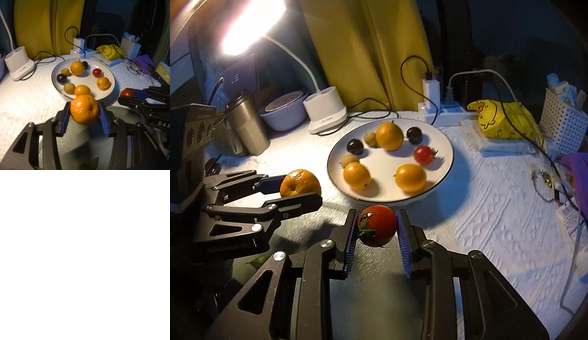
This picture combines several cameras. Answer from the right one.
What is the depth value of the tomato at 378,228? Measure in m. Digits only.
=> 0.105
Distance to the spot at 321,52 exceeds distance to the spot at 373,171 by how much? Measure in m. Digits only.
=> 0.057
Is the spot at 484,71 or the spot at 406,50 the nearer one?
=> spot at 484,71
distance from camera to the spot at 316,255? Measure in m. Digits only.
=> 0.067
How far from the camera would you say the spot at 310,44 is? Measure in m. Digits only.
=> 0.277
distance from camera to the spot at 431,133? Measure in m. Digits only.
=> 0.243
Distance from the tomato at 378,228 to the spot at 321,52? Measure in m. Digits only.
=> 0.392
